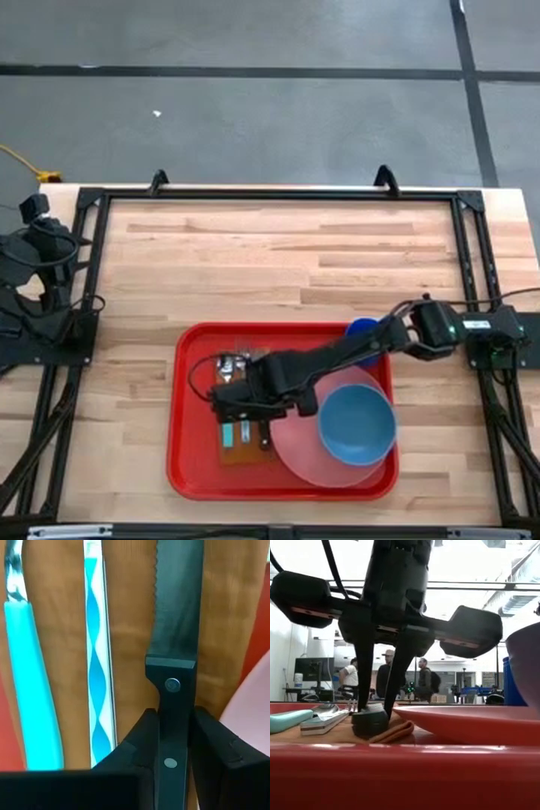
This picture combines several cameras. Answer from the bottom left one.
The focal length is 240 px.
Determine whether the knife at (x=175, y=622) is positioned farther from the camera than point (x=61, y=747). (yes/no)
no
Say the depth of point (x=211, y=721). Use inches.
3.3
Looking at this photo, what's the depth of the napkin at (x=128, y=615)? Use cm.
10.0
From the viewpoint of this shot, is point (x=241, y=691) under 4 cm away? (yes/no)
no
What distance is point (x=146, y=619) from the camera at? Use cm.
9.9
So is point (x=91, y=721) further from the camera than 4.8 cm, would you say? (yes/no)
yes
